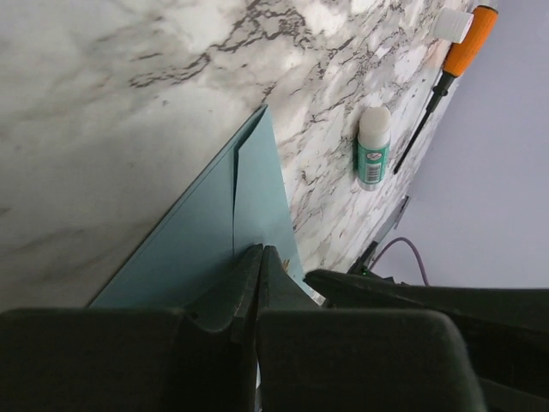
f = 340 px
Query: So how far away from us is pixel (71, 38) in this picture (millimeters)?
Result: 51
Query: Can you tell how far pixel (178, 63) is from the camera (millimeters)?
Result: 70
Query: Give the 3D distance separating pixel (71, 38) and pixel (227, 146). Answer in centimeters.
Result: 5.0
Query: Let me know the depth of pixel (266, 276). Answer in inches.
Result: 4.1
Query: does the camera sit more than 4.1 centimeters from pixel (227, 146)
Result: Yes
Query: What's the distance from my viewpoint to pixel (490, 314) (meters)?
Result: 0.126
